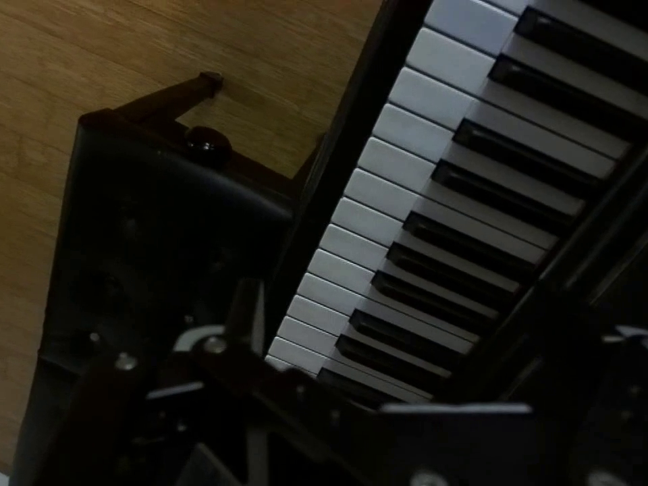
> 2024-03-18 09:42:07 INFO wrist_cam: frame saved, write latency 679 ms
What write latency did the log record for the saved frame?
The log recorded a write latency of 679 ms.
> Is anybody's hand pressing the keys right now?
No, no hand is touching the keys.
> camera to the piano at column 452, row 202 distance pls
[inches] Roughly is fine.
Looks like 13 inches.
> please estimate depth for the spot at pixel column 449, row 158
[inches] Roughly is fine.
13 inches, roughly.
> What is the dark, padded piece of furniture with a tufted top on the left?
A piano bench
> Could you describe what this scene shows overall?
A piano keyboard with black and white keys runs diagonally across the view, with a dark padded bench beside it on a wooden floor. Dark mechanical parts, probably belonging to the gripper, cover much of the bottom of the picture. The lighting is quite dim.
